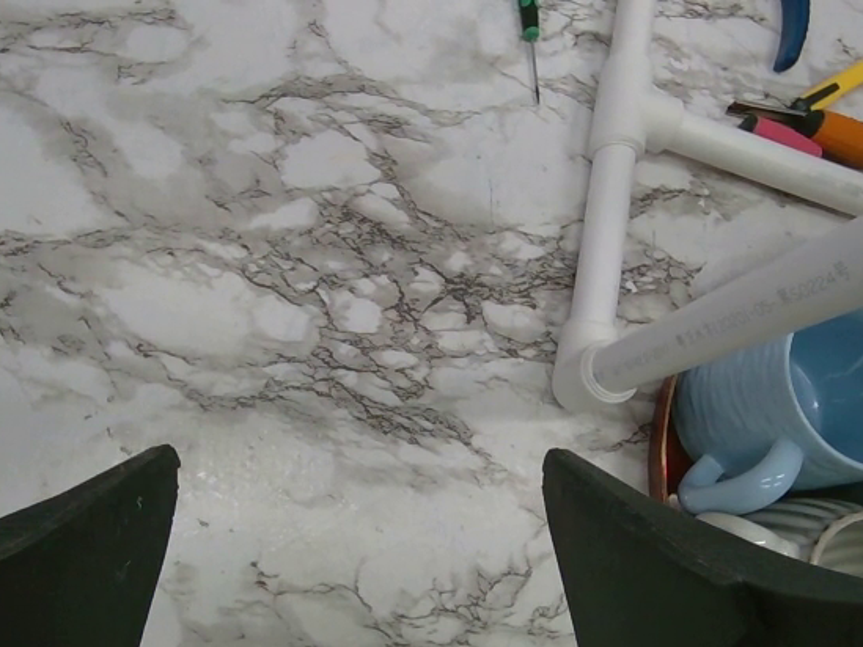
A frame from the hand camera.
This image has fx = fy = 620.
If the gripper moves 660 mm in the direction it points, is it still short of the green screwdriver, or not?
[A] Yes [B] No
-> B
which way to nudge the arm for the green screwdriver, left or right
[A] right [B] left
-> A
